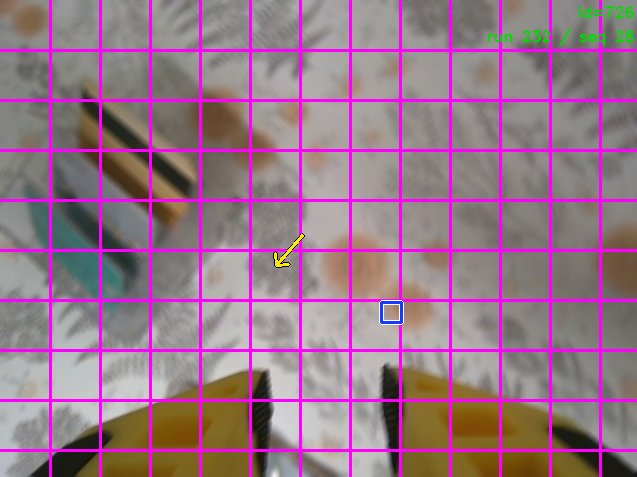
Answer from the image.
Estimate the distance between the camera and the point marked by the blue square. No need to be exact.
Somewhere near 245 mm.
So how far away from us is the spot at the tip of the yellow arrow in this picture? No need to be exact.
Somewhere near 256 mm.
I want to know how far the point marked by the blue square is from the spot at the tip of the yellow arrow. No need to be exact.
80 mm
